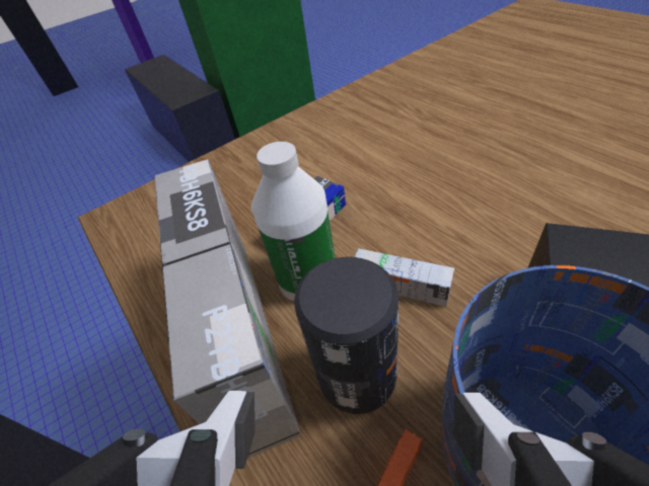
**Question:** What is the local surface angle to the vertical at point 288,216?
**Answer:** 31 deg

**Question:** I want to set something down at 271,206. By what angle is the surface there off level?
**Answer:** 59 deg

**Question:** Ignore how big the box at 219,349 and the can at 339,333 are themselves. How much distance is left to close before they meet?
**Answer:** 1 inch

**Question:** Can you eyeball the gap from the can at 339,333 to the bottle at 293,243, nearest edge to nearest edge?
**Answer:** 2 inches

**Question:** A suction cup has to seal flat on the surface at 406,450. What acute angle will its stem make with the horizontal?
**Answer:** 90 deg

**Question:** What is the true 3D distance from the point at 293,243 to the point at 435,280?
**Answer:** 5 inches

